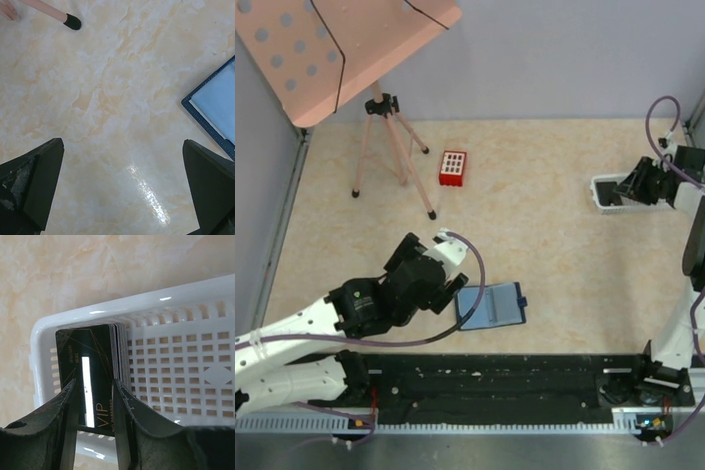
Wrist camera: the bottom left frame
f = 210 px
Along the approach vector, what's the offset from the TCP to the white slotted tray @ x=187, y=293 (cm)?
1.4cm

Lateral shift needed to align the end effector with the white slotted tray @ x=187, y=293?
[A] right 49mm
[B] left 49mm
A

